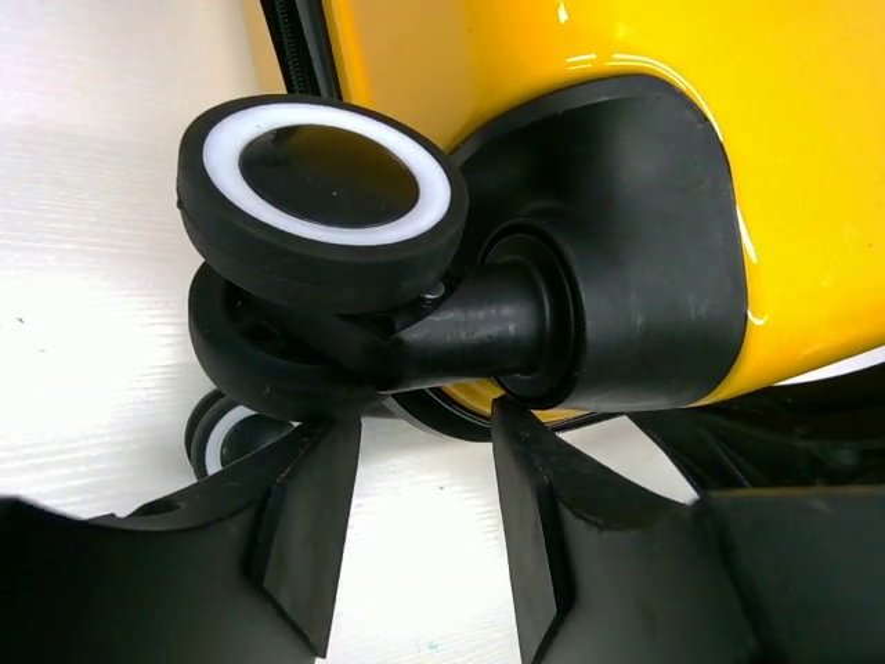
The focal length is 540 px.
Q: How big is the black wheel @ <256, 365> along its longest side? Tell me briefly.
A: 0.037 m end to end.
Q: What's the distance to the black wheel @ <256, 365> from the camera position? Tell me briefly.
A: 0.106 m from the camera.
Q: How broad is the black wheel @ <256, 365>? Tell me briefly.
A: It's about 0.017 m across.
